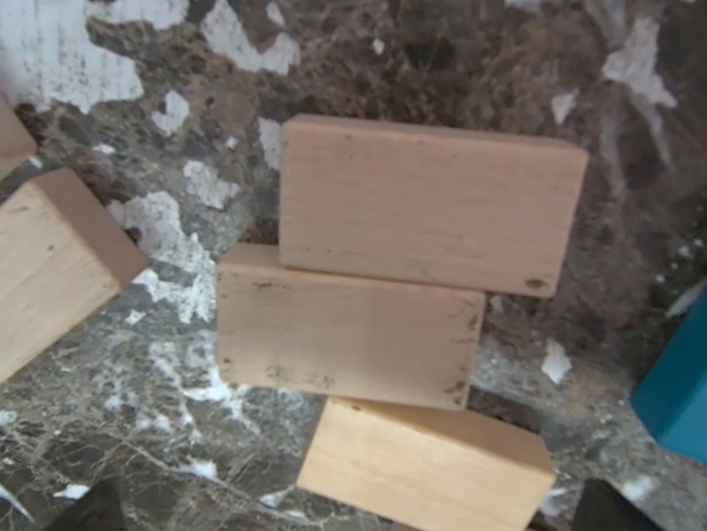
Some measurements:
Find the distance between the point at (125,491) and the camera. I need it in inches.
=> Roughly 6.0 inches
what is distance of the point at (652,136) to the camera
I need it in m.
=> Roughly 0.100 metres
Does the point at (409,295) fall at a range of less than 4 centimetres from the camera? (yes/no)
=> No
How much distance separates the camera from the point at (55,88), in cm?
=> Roughly 10.6 centimetres
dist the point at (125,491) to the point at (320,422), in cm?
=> Roughly 8.0 centimetres
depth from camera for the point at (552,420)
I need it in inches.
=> Roughly 5.1 inches
